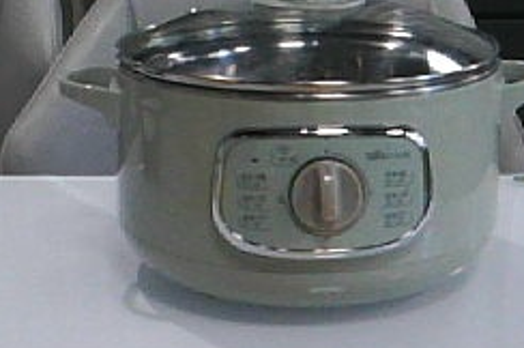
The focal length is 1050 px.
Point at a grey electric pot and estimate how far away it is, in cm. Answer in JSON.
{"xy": [310, 125], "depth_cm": 56.0}
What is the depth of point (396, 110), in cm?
56.8
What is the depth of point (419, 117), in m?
0.576
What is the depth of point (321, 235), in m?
0.572
